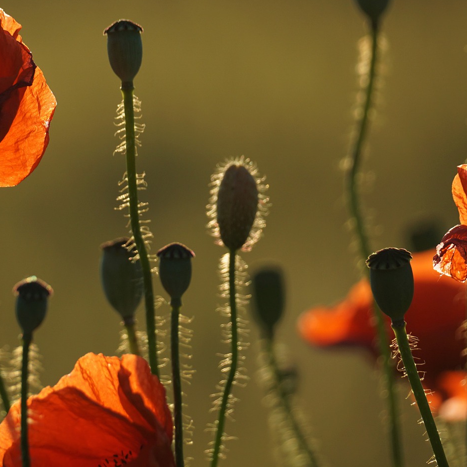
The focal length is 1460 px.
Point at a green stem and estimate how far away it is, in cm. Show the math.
Pixel: (136, 221)
Opposite edges: (124, 80), (156, 375)
Size in pixels = √((156 - 124)² + (375 - 80)²) = 297 px
Physical size ≈ 7.1 cm
Distance = focal length · physical size / size in pixels = 1460 · 7.1 / 297 = 34.9 cm
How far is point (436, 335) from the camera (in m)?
0.47
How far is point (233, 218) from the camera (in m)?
0.35
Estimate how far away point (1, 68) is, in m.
0.34
